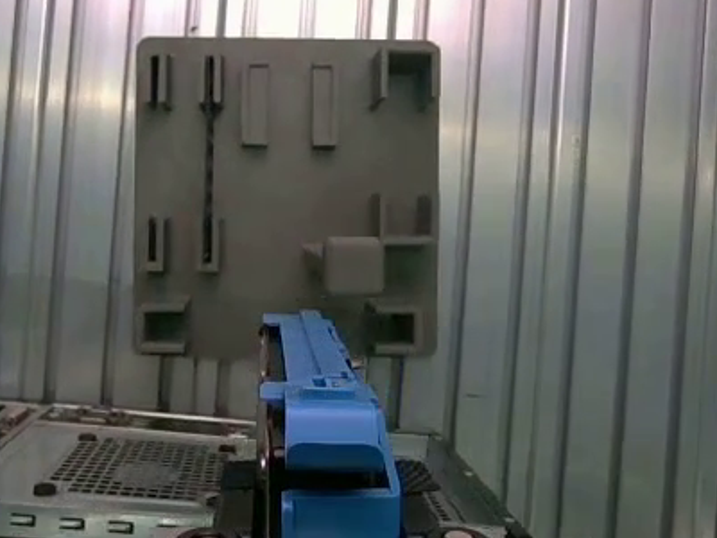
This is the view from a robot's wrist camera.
Q: If you stretched a string from the spot at (54,140) straight to the spot at (233,472), how long would it be? [mm]
A: around 392 mm
Q: Give me the depth of the spot at (92,494). [mm]
A: around 329 mm
Q: Based on this photo, what's the distance between the spot at (92,494) and the spot at (221,302)? [mm]
A: around 176 mm
Q: In this image, which is closer: the spot at (54,140) or the spot at (312,494)?
A: the spot at (312,494)
Q: The spot at (493,253) is how far from the camera? [mm]
A: around 513 mm
